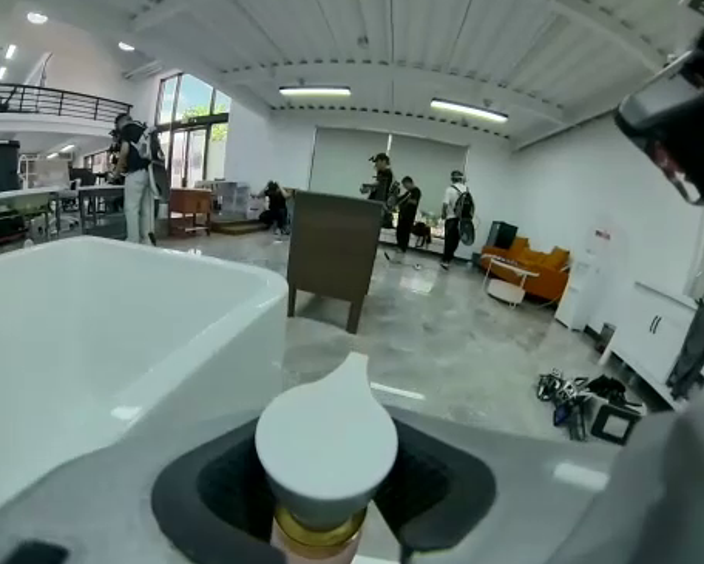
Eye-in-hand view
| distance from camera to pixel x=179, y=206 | 275.8 cm |
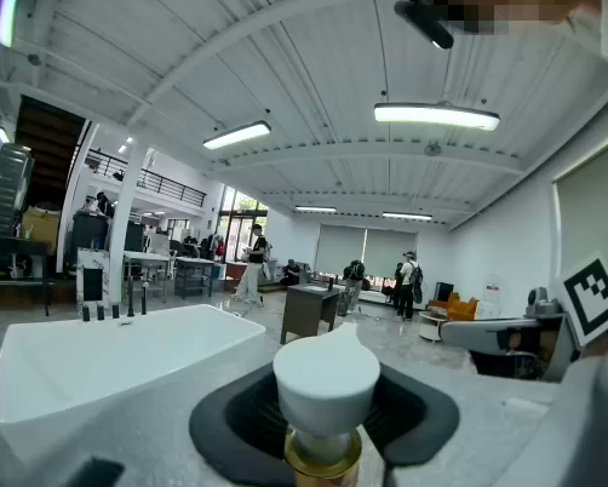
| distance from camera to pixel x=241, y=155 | 334.1 cm |
